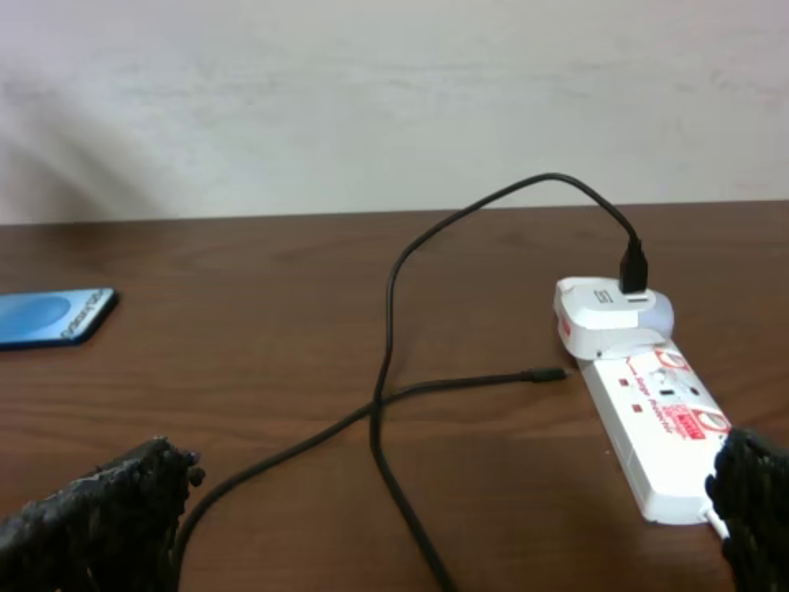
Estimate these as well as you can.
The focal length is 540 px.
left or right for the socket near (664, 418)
I'd say right.
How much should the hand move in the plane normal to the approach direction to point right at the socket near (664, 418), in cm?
The gripper should go 12.6 cm to the right and 11.5 cm down.
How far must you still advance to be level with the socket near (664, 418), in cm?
Approximately 17.0 cm.
